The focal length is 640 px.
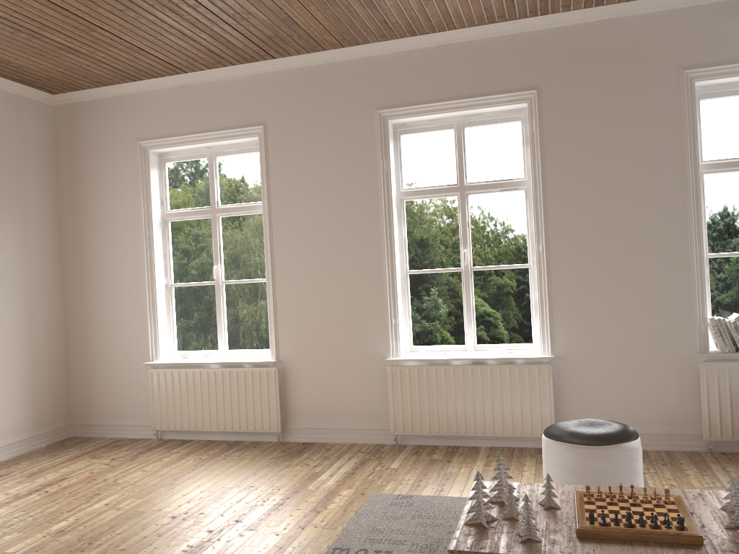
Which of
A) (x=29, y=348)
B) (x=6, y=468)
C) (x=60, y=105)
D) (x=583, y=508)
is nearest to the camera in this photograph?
(x=583, y=508)

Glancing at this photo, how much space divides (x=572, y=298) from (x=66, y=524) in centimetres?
354

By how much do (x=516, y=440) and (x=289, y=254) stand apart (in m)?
2.27

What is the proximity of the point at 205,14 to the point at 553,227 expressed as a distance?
9.18ft

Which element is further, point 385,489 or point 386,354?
point 386,354

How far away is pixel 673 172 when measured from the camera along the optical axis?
173 inches

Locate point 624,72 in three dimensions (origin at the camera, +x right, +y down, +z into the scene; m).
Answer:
(1.78, -1.43, 4.46)

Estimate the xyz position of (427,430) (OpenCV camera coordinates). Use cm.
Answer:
(44, 116, 482)

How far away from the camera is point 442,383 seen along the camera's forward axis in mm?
4787

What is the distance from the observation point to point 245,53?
4.96 meters

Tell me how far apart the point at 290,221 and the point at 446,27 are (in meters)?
1.90

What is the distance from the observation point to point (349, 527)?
3.34 m

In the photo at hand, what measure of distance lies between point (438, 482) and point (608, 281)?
185 cm

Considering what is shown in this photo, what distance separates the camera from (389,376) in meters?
4.90

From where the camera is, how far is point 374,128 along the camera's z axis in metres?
4.98

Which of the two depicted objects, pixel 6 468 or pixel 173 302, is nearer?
pixel 6 468

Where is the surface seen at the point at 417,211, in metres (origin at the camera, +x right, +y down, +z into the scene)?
(0.38, -0.52, 5.11)

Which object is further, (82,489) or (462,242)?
(462,242)

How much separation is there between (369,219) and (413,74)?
1.15 m

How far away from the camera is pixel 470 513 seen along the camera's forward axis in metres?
2.66

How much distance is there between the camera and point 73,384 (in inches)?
229

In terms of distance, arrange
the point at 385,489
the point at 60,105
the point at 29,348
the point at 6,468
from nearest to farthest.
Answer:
the point at 385,489
the point at 6,468
the point at 29,348
the point at 60,105

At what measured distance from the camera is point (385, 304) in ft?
16.3
